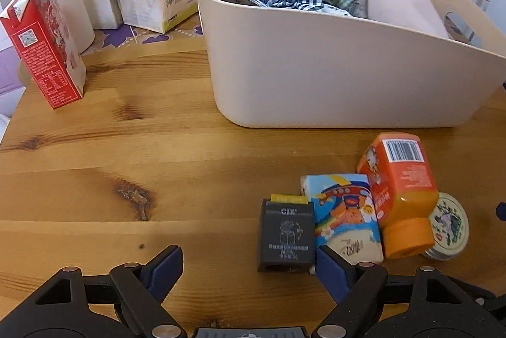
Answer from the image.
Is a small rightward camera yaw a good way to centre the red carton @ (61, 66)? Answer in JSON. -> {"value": "no"}
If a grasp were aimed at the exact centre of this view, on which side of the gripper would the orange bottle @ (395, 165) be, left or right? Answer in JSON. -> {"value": "right"}
